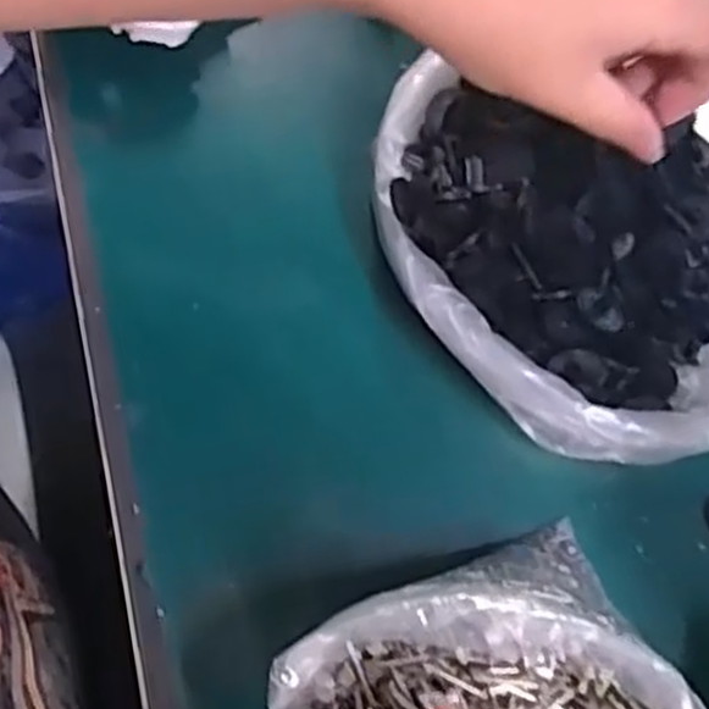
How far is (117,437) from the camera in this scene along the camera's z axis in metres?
0.365

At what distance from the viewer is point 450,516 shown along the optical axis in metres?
0.377

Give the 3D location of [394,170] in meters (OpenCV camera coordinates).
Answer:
(0.016, -0.075, 0.372)

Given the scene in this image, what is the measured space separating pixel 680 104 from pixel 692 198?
0.079 metres

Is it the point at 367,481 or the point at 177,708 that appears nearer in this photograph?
the point at 177,708

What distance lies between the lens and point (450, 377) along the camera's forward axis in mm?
400

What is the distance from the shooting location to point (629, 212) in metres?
0.378

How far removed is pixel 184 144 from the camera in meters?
0.409

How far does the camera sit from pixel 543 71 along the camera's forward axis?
0.292 metres

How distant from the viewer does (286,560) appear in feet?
1.184

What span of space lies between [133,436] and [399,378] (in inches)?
4.48

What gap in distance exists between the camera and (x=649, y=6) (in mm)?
283

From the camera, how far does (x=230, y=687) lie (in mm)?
344

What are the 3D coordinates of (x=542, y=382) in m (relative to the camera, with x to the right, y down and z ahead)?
(0.069, 0.010, 0.353)

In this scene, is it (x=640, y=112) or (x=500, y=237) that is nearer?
(x=640, y=112)

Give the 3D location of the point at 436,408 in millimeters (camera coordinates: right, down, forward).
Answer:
(34, 22, 396)

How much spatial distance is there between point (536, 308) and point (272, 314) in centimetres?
11.1

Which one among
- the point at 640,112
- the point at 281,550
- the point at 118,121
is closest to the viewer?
the point at 640,112

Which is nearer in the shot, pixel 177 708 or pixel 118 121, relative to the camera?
pixel 177 708

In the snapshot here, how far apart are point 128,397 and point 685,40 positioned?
238mm

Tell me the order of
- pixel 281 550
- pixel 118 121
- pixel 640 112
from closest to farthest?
1. pixel 640 112
2. pixel 281 550
3. pixel 118 121

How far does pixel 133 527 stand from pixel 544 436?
0.163m

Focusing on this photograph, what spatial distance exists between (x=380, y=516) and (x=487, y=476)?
4.7cm
